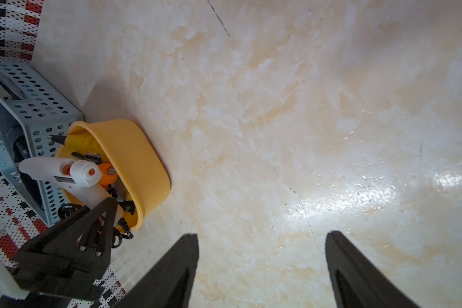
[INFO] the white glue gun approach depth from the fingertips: 139 millimeters
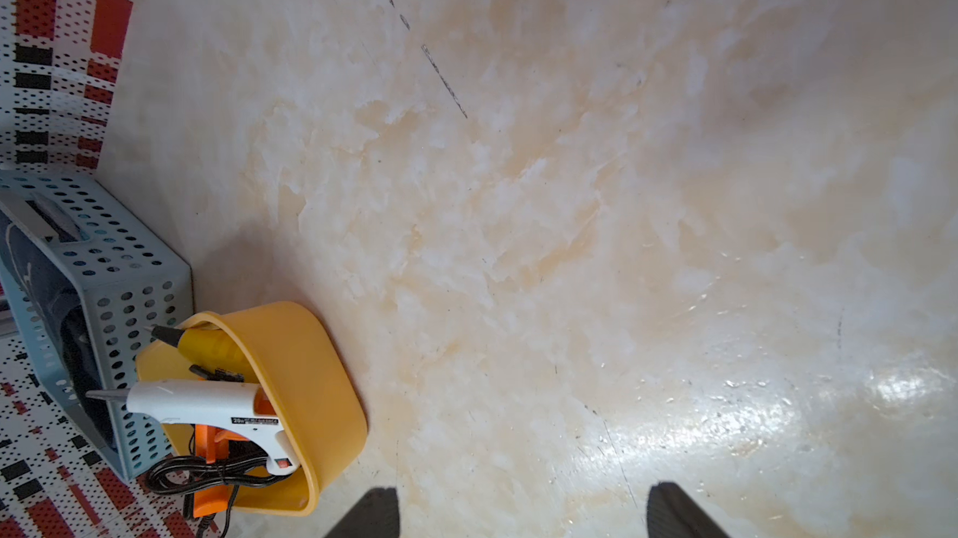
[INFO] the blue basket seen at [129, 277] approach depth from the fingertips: 246 millimeters
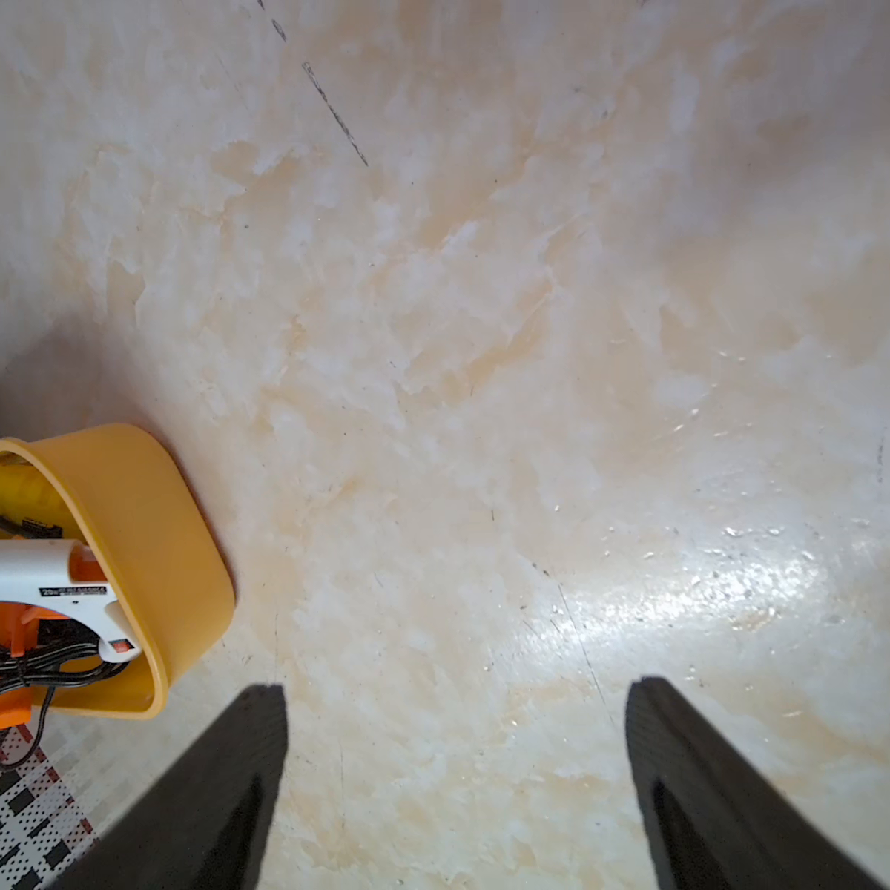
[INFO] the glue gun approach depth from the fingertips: 149 millimeters
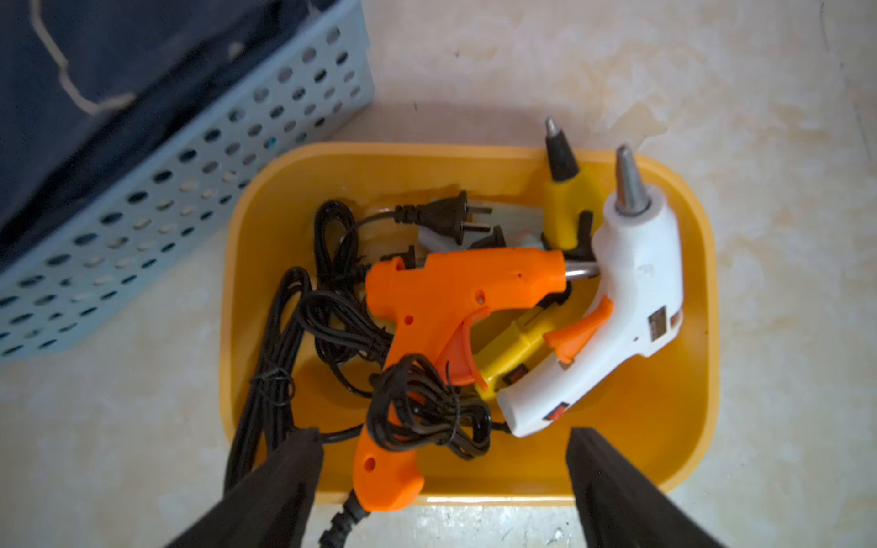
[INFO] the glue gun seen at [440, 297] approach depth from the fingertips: 67 millimeters
